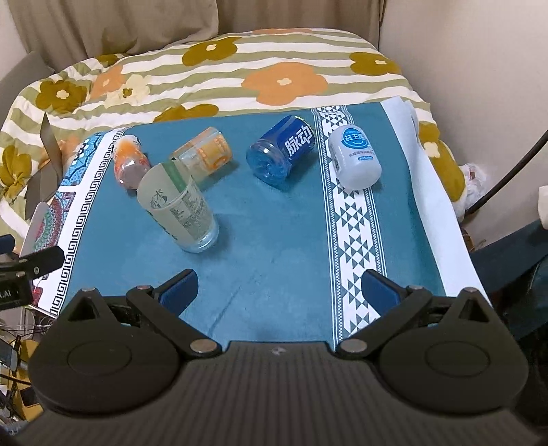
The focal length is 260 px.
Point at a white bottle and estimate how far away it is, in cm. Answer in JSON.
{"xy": [358, 169], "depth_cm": 31.1}
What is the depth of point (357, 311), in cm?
26.8
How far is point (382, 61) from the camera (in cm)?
86.3
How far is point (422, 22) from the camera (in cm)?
72.8
